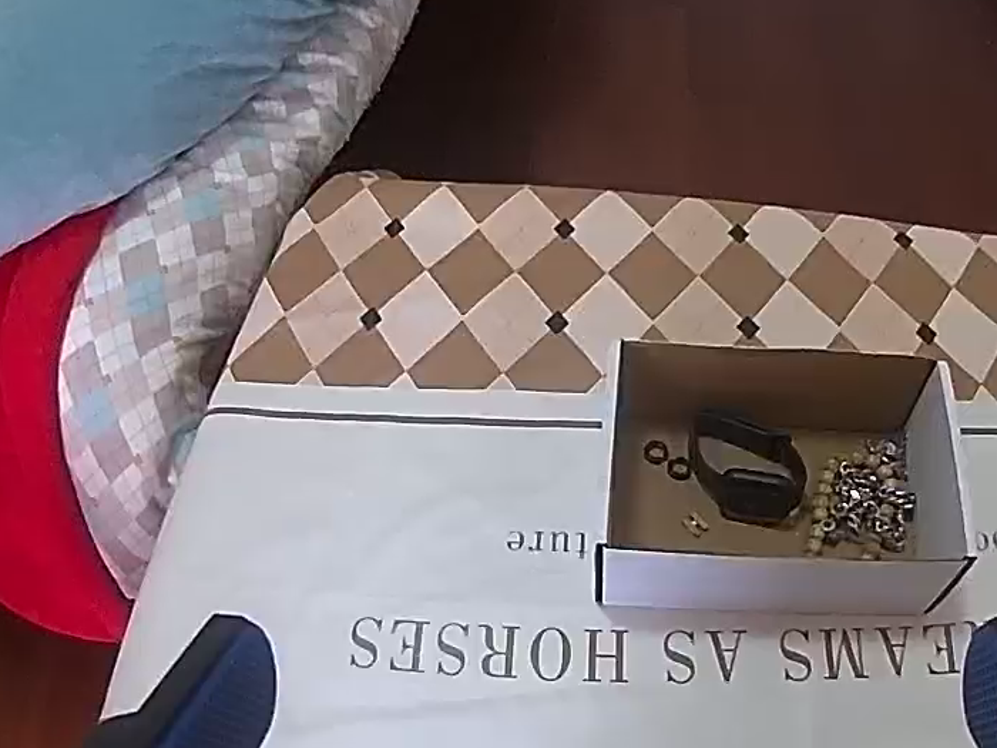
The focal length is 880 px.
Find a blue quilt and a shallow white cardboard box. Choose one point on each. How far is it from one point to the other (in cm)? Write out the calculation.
Blue quilt: pixel (66, 0), depth: about 50.4 cm
Shallow white cardboard box: pixel (784, 582), depth: about 40.4 cm
Difference across the image: about 60.6 cm
Depth difference = 50.4 - 40.4 = 10.0 cm
Distance = sqrt(difference across the image^2 + depth difference^2) = sqrt(60.6^2 + 10.0^2) = 61.4 cm
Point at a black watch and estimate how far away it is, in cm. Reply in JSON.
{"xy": [749, 465], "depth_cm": 49.0}
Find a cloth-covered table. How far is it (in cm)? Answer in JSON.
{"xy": [551, 745], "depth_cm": 39.7}
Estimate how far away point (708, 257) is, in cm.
59.0
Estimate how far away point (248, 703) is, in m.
0.10
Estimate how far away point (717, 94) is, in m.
1.46
